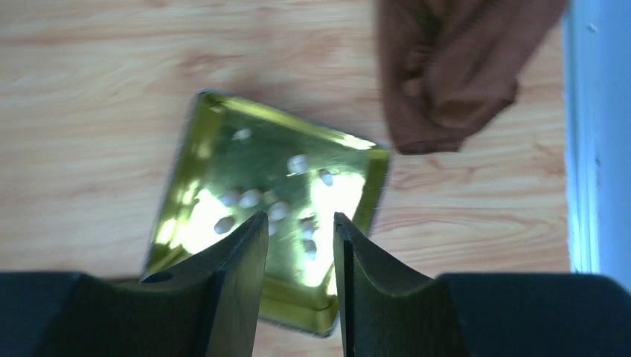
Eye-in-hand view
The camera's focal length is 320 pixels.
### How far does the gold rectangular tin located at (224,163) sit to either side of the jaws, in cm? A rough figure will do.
The lateral move that lines the hand up with the gold rectangular tin is 8 cm to the left.

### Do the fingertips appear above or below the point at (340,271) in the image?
The fingertips appear above the point at (340,271) in the image.

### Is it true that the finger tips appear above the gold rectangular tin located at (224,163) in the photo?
No.

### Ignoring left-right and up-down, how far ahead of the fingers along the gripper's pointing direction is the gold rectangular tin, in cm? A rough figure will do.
The approach-axis offset between the TCP and the gold rectangular tin is 13 cm.

